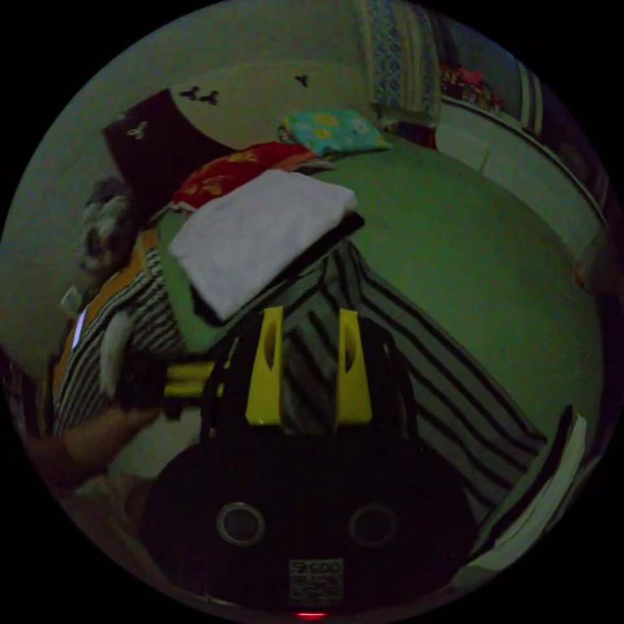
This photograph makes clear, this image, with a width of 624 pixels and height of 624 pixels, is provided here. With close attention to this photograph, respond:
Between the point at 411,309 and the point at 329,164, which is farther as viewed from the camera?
the point at 329,164

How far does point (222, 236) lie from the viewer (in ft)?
1.116

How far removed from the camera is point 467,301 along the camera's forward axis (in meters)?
0.288

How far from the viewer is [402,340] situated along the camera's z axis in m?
0.267

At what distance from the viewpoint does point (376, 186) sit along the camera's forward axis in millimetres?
517

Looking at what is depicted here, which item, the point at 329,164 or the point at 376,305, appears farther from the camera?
the point at 329,164

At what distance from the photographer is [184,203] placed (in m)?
0.489

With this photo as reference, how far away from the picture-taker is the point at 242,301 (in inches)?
11.83

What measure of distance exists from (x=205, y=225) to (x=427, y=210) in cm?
60.3

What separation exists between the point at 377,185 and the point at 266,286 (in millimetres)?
539

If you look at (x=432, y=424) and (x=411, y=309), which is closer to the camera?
(x=432, y=424)

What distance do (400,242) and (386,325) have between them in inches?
8.56

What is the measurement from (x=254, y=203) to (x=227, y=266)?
0.174 metres

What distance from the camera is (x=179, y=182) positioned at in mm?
569

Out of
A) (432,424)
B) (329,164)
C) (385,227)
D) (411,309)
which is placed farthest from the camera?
(329,164)

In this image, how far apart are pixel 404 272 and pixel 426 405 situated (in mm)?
247

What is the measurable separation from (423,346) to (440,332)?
0.044 m

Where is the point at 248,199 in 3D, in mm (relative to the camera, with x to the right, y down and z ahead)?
(-156, -279, 370)

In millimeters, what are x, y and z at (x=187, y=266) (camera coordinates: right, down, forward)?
(-268, -105, 327)

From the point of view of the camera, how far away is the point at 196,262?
1.074ft

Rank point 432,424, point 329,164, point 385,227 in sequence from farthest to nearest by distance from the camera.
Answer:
point 329,164, point 385,227, point 432,424

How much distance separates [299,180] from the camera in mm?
390

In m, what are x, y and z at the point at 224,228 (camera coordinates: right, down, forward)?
(-0.195, -0.191, 0.346)
